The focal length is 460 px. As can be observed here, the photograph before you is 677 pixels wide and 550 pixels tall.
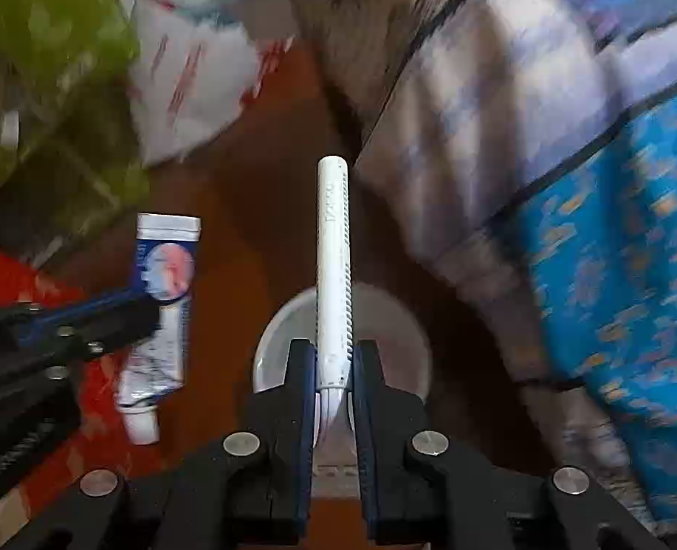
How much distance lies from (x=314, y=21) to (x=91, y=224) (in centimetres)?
63.3

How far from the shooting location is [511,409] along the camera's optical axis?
594mm

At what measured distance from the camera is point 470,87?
245 mm

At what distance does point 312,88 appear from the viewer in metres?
0.851

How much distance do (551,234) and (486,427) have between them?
0.433 meters

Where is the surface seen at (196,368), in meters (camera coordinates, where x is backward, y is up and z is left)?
(-0.705, -0.154, 0.229)

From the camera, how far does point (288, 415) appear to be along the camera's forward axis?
0.090 metres

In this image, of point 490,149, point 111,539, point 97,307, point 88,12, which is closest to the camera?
point 111,539

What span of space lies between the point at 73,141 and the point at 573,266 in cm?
73.2

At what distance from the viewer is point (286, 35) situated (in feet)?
1.662

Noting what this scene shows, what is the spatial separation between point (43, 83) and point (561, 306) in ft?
1.955

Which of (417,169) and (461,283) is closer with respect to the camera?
(417,169)

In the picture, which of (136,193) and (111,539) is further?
(136,193)

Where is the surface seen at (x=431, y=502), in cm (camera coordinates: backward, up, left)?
(-7.1, -3.9, -1.6)

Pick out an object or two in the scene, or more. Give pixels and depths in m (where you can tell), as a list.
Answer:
- red patterned box (7, 273): 0.538 m
- bin (398, 347)
- comb (335, 273): 0.128 m
- tube (171, 272): 0.187 m

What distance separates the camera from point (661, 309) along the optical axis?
0.671 feet

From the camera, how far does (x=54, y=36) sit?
0.408m

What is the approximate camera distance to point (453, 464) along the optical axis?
74 millimetres
